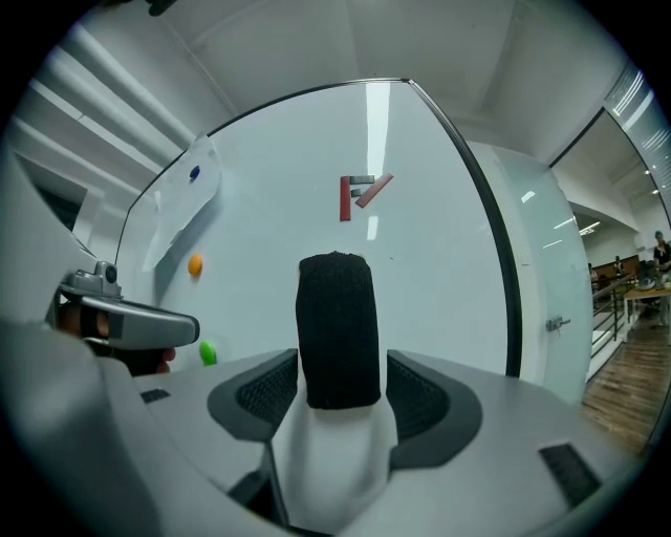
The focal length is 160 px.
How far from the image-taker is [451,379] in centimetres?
4.8

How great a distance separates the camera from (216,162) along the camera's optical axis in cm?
22.2

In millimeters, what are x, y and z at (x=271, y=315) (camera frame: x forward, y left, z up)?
(146, 66, -44)

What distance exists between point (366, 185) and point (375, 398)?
0.189 metres

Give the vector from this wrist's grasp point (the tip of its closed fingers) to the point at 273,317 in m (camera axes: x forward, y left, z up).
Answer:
(0.039, 0.057, 0.008)

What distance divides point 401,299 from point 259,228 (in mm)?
167

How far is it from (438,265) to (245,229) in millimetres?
211

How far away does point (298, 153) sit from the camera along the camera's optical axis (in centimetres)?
18.3

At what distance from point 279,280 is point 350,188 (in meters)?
0.121

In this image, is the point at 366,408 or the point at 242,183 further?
the point at 242,183

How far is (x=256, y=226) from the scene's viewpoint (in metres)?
0.170

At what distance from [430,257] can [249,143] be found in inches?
13.18

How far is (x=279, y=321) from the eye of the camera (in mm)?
144

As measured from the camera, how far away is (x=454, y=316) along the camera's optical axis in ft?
0.382

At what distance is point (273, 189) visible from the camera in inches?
6.96

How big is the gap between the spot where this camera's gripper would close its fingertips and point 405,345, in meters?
0.066

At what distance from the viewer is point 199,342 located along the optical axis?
0.518ft

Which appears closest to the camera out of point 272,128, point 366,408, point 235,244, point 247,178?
point 366,408

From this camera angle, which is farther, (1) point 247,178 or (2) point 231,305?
(1) point 247,178

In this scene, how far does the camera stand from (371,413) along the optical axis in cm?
11.3

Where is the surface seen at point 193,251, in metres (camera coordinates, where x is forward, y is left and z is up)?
(0.188, 0.216, 0.030)

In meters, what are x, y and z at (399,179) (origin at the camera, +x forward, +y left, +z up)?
(0.149, -0.066, 0.097)

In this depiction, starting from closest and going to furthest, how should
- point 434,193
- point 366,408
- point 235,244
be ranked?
point 366,408 → point 434,193 → point 235,244

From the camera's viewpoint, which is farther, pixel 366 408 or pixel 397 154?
pixel 397 154

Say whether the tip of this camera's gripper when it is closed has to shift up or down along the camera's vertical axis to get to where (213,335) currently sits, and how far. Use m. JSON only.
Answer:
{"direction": "down", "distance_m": 0.025}

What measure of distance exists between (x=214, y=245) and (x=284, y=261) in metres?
0.117

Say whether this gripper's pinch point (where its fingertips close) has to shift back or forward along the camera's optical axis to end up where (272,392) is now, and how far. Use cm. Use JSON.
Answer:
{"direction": "back", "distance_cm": 4.5}
